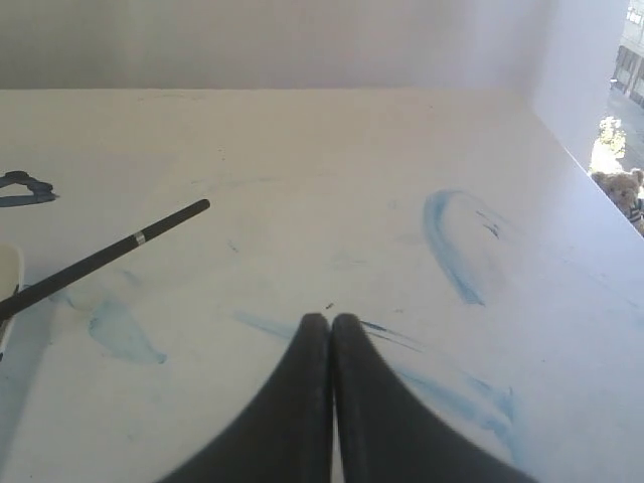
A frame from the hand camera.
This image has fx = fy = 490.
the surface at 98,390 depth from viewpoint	11.8in.
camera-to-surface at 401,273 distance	15.4in.
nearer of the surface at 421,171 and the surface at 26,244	The surface at 26,244.
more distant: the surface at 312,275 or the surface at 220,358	The surface at 312,275.
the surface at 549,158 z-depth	22.1in.
